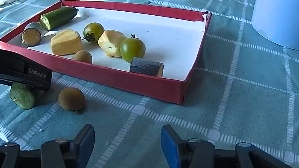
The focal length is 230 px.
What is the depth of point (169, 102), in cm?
26.5
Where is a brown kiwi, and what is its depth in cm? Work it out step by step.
Location: (72, 98)
Edges: (58, 98), (86, 100)
Size in the image = √((86 - 58)² + (100 - 98)²) = 28 px
True size ≈ 3.2 cm
Distance from the camera = focal length × true size / size in the image = 230 × 3.2 / 28 = 26.3 cm
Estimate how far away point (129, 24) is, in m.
0.416
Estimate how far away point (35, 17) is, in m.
0.421
